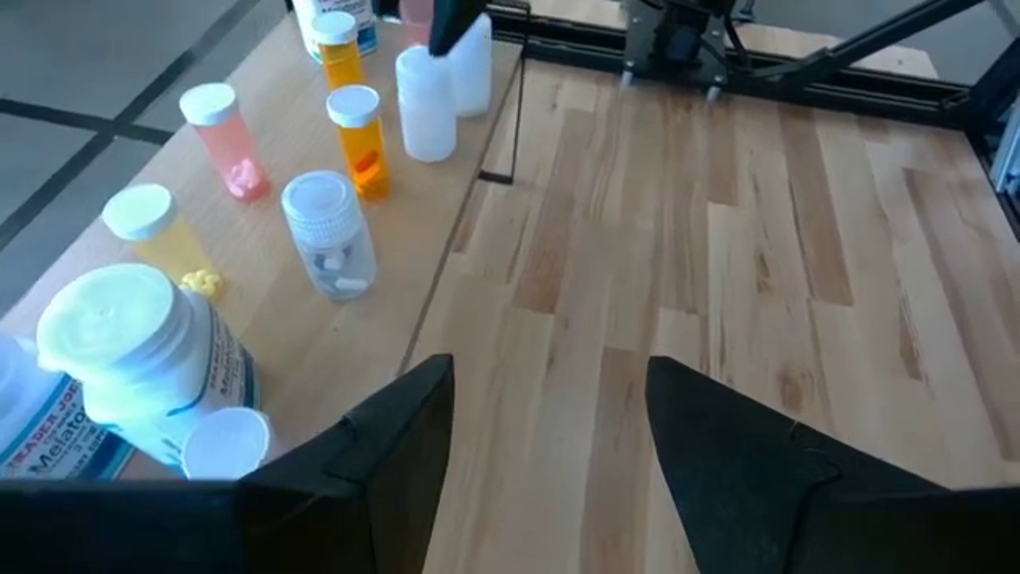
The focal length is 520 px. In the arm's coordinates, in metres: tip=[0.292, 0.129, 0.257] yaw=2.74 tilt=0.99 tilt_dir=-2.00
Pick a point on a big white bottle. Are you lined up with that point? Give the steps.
Big white bottle: at (137, 359)
Spot straight below the gripper: below the picture
Gap right in the picture ≈ -0.123 m
Gap up in the picture ≈ 0.027 m
Picture right, in the arm's axes = (cos(yaw), sin(yaw)) = (cos(2.74), sin(2.74)) = (-0.920, 0.391)
Picture up, in the arm's axes = (-sin(yaw), cos(yaw)) = (-0.391, -0.920)
Move = gap right × picture right + gap up × picture up = -0.123 × (-0.920, 0.391) + 0.027 × (-0.391, -0.920) = (0.103, -0.073) m
Target = tip + move = (0.292, 0.129) + (0.103, -0.073) = (0.395, 0.056) m
Distance to move = √(0.103² + (-0.073)²) = 0.126 m
Lined up (within 0.02 m)? 0.126 ≥ 0.02, so no
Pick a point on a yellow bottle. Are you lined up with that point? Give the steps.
Yellow bottle: at (160, 239)
Spot straight below the gripper: below the picture
Gap right in the picture ≈ -0.160 m
Gap up in the picture ≈ 0.101 m
Picture right, in the arm's axes = (cos(yaw), sin(yaw)) = (cos(2.74), sin(2.74)) = (-0.920, 0.391)
Picture up, in the arm's axes = (-sin(yaw), cos(yaw)) = (-0.391, -0.920)
Move = gap right × picture right + gap up × picture up = -0.160 × (-0.920, 0.391) + 0.101 × (-0.391, -0.920) = (0.108, -0.155) m
Target = tip + move = (0.292, 0.129) + (0.108, -0.155) = (0.400, -0.026) m
Distance to move = √(0.108² + (-0.155)²) = 0.189 m
Lined up (within 0.02 m)? 0.189 ≥ 0.02, so no
